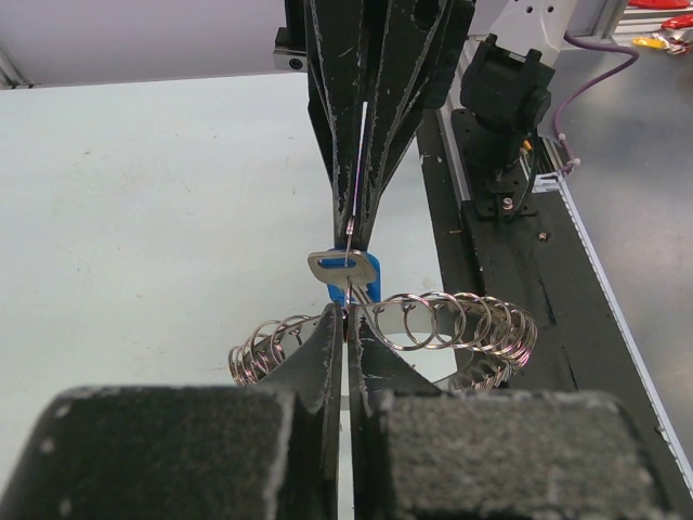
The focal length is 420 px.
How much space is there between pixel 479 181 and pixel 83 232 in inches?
19.09

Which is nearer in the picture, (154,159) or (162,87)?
(154,159)

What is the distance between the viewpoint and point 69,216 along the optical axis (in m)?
0.530

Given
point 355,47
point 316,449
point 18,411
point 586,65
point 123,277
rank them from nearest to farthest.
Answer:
1. point 316,449
2. point 355,47
3. point 18,411
4. point 123,277
5. point 586,65

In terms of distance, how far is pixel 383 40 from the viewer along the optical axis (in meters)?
0.140

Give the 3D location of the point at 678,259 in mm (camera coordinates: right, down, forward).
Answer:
(349, -4, 446)

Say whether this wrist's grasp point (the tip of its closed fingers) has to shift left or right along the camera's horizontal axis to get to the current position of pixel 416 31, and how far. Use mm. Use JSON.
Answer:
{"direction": "right", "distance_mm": 24}

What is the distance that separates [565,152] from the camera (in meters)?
0.543

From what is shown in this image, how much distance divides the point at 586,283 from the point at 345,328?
39.1cm

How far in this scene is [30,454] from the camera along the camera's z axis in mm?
32

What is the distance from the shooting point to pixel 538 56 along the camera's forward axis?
39.9 cm

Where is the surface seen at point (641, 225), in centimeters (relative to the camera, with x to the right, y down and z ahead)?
(32.9, -4.3, 47.4)

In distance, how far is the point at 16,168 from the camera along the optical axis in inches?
23.15

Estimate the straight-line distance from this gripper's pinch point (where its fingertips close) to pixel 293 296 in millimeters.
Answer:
304

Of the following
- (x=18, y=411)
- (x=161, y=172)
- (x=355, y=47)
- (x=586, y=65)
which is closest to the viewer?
(x=355, y=47)

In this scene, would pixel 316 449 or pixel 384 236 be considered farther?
pixel 384 236

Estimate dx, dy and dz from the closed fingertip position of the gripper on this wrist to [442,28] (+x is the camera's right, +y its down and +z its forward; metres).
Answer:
(0.036, -0.105, 0.008)

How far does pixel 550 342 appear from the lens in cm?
39.6

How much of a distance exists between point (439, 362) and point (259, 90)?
510 mm

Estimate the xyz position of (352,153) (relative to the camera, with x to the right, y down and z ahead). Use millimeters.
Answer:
(1, -39, 150)

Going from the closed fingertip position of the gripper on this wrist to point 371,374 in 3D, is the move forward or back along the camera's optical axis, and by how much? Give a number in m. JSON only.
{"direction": "back", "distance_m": 0.064}

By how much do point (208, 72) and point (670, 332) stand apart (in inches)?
30.77

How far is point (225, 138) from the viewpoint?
1.979 ft

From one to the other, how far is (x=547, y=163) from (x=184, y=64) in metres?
0.626

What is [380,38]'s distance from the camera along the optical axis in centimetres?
14.2

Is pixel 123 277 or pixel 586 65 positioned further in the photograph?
pixel 586 65

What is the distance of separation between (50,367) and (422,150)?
0.496 metres
